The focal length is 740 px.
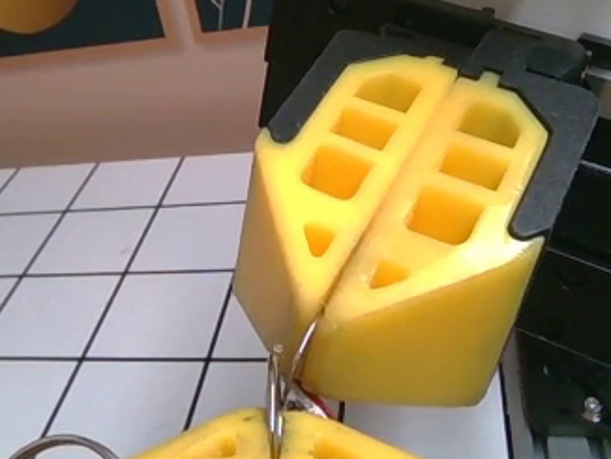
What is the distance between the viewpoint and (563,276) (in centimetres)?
17.1

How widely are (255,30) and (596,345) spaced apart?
0.644 m

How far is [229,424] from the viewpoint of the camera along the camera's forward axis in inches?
3.41

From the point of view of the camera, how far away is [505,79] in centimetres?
14.2

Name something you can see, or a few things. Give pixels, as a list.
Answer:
- tiny red key (304, 396)

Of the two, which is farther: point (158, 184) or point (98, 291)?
point (158, 184)

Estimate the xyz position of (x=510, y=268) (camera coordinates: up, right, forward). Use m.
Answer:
(-0.006, 0.031, 0.115)

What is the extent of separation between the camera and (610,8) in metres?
0.159

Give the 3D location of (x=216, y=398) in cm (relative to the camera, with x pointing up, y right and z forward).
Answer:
(-11.3, -6.0, 50.3)

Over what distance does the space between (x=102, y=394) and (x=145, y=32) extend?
1.371ft

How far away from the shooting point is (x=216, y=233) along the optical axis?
659mm

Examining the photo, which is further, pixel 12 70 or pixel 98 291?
pixel 12 70

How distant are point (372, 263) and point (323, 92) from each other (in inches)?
1.59

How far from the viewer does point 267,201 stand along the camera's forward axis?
0.122m

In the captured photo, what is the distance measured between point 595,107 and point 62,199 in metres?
0.684

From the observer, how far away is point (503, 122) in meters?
0.137

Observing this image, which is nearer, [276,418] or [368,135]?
[276,418]

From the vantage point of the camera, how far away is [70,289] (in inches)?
24.57
